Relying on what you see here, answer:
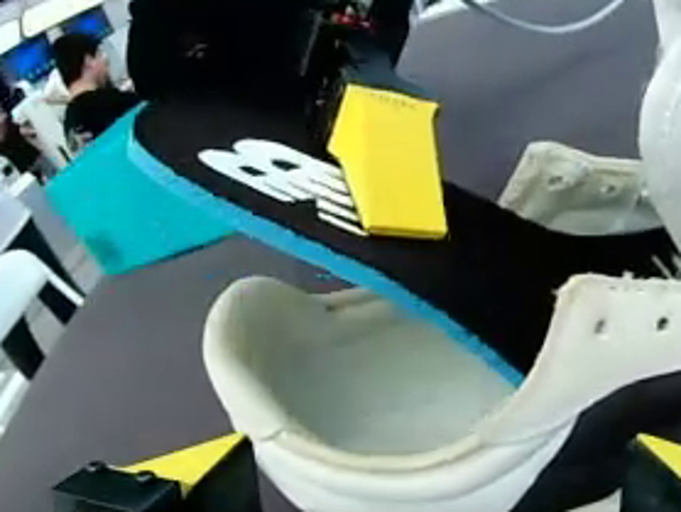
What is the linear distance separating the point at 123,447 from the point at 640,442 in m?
0.33

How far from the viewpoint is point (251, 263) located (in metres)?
0.45

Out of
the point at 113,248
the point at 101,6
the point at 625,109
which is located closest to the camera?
the point at 625,109

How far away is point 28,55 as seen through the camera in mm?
5411

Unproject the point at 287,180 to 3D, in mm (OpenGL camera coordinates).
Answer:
(-14, 19, -133)

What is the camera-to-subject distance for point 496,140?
1.361ft

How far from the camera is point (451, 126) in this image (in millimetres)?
476

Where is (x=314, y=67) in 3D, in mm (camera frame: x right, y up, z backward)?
(-11, 68, -180)

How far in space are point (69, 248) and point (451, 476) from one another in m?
4.88

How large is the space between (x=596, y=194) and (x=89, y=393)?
42.9 cm

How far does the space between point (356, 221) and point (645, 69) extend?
0.42m

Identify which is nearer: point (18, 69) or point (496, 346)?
point (496, 346)

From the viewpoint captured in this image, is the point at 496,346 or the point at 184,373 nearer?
the point at 496,346

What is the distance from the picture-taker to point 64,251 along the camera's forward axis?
426.1 centimetres

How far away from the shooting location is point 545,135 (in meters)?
0.38

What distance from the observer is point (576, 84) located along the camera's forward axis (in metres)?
0.43

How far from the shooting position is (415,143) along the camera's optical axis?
0.13m
